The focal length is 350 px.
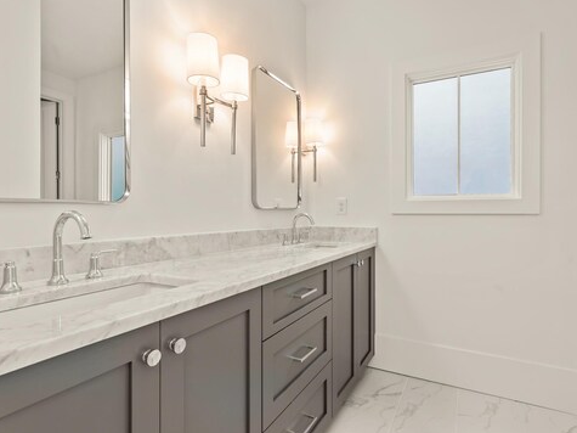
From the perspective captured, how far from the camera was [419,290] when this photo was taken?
220 centimetres

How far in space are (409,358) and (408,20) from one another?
7.15 ft

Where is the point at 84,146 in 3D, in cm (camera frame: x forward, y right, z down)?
(123, -69, -24)

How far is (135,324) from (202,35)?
4.24ft

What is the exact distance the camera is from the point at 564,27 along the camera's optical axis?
5.70 ft

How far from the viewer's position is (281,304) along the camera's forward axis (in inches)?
49.5

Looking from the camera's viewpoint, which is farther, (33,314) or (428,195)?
(428,195)

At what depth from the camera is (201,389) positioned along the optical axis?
91cm

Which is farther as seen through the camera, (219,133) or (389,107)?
(389,107)

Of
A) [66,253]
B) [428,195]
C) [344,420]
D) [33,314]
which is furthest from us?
[428,195]

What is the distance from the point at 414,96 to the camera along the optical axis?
7.41 ft

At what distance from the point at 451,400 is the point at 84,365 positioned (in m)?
1.98

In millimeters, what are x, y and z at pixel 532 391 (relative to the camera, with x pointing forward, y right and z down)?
(1897, 1341, 950)

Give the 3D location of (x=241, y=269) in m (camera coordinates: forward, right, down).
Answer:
(1.23, -0.16, 0.18)

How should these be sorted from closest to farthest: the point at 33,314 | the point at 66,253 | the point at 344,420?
the point at 33,314 → the point at 66,253 → the point at 344,420

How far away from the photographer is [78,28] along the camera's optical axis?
1200 millimetres

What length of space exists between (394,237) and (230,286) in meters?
1.55

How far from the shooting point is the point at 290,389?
1.31 m

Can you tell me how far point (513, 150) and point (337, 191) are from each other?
1.11 metres

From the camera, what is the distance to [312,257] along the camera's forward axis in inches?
61.1

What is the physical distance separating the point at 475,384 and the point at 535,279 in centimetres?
71

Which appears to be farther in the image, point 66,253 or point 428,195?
point 428,195

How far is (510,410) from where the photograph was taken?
1854 millimetres
